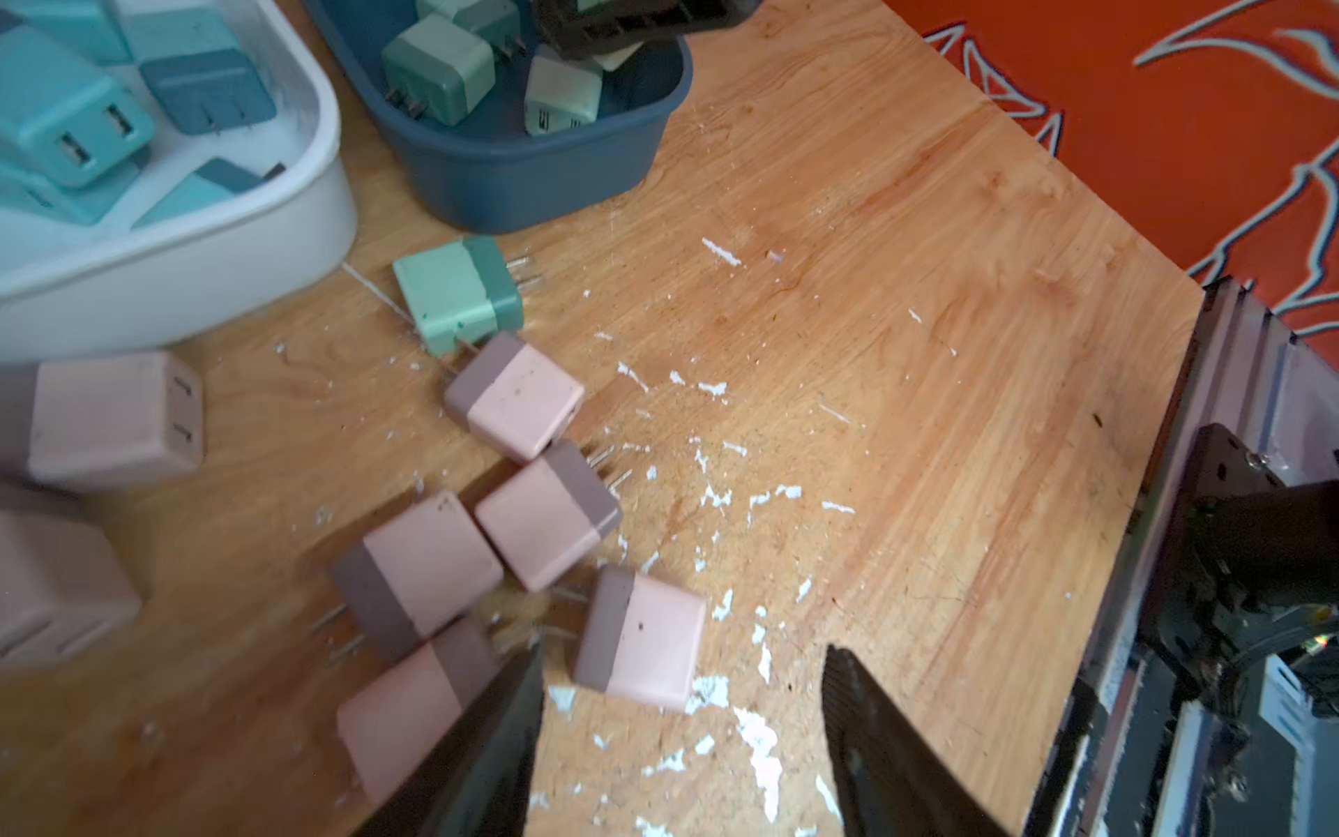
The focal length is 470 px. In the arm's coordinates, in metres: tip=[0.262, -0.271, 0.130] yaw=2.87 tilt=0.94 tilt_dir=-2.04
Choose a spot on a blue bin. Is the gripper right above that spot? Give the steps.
Blue bin: at (495, 178)
Going straight down, the gripper lands at: (615, 659)
Offset right in the picture ≈ -0.067 m
Offset up in the picture ≈ 0.182 m
Picture right, in the arm's axes = (cos(yaw), sin(yaw)) = (cos(2.87), sin(2.87)) = (-0.963, 0.268)
Picture up, in the arm's axes = (-sin(yaw), cos(yaw)) = (-0.268, -0.963)
Move = offset right × picture right + offset up × picture up = -0.067 × (-0.963, 0.268) + 0.182 × (-0.268, -0.963) = (0.016, -0.193) m
Target = tip + move = (0.262, -0.271) + (0.016, -0.193) = (0.278, -0.464) m
Length of the move = √(0.016² + (-0.193)²) = 0.194 m
Lined up (within 0.02 m)? 0.194 ≥ 0.02, so no
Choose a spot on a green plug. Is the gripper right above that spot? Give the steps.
Green plug: at (462, 294)
Going straight down, the gripper lands at: (615, 659)
Offset right in the picture ≈ -0.076 m
Offset up in the picture ≈ 0.137 m
Picture right, in the arm's axes = (cos(yaw), sin(yaw)) = (cos(2.87), sin(2.87)) = (-0.963, 0.268)
Picture up, in the arm's axes = (-sin(yaw), cos(yaw)) = (-0.268, -0.963)
Move = offset right × picture right + offset up × picture up = -0.076 × (-0.963, 0.268) + 0.137 × (-0.268, -0.963) = (0.036, -0.152) m
Target = tip + move = (0.262, -0.271) + (0.036, -0.152) = (0.298, -0.423) m
Length of the move = √(0.036² + (-0.152)²) = 0.156 m
Lined up (within 0.02 m)? 0.156 ≥ 0.02, so no
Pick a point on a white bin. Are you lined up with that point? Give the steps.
White bin: at (174, 291)
Going straight down, the gripper lands at: (615, 659)
Offset right in the picture ≈ -0.167 m
Offset up in the picture ≈ 0.112 m
Picture right, in the arm's axes = (cos(yaw), sin(yaw)) = (cos(2.87), sin(2.87)) = (-0.963, 0.268)
Picture up, in the arm's axes = (-sin(yaw), cos(yaw)) = (-0.268, -0.963)
Move = offset right × picture right + offset up × picture up = -0.167 × (-0.963, 0.268) + 0.112 × (-0.268, -0.963) = (0.131, -0.153) m
Target = tip + move = (0.262, -0.271) + (0.131, -0.153) = (0.393, -0.424) m
Length of the move = √(0.131² + (-0.153)²) = 0.201 m
Lined up (within 0.02 m)? 0.201 ≥ 0.02, so no
